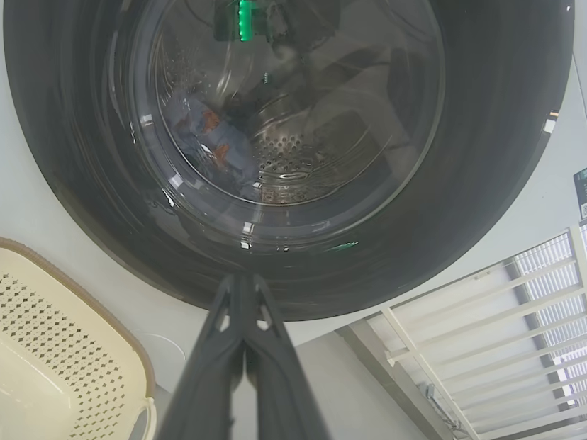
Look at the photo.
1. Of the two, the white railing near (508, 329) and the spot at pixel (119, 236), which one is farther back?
I think the white railing near (508, 329).
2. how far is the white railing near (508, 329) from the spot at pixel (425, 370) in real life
46.5 cm or so.
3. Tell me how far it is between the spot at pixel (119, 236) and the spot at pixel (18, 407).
28.1 cm
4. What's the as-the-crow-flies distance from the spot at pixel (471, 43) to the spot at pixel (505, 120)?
Roughly 7.3 cm in a straight line.
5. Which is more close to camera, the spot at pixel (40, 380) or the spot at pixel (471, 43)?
The spot at pixel (471, 43) is nearer.
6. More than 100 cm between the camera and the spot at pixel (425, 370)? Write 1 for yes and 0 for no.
1
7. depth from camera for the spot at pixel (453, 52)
Somewhere near 31.3 cm.
